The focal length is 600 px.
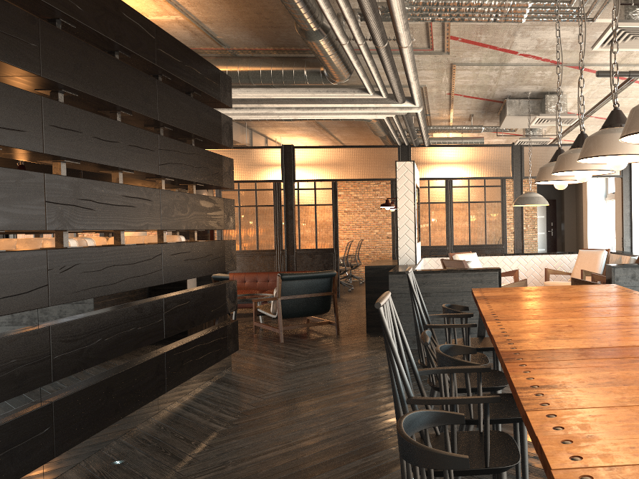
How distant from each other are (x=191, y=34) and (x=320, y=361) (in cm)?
328

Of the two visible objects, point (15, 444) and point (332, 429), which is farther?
point (332, 429)

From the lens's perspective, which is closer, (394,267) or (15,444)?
(15,444)

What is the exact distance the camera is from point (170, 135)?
17.9ft

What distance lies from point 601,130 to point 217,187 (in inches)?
162

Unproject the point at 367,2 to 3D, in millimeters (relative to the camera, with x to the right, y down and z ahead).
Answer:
(297, -1500, 3860)

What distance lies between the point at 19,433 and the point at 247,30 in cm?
385

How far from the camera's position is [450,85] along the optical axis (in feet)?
24.7

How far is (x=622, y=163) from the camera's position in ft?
7.84

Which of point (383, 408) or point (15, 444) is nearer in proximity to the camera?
point (15, 444)

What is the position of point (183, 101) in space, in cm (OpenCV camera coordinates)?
(-100, -107, 514)

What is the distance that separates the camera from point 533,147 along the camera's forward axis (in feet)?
32.6

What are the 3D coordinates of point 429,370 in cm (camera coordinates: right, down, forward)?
(41, 51, 229)

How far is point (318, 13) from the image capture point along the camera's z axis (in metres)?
4.61

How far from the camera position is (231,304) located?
19.9ft

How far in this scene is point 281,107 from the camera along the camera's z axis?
758 cm

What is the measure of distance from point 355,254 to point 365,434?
10660mm

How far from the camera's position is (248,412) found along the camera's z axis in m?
4.52

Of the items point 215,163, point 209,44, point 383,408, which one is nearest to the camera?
point 383,408

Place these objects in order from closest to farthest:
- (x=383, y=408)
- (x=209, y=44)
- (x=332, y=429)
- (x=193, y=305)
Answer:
1. (x=332, y=429)
2. (x=383, y=408)
3. (x=193, y=305)
4. (x=209, y=44)

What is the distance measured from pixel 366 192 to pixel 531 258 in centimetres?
663

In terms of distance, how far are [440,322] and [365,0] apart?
3.48 meters

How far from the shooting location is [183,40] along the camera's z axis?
6294 mm
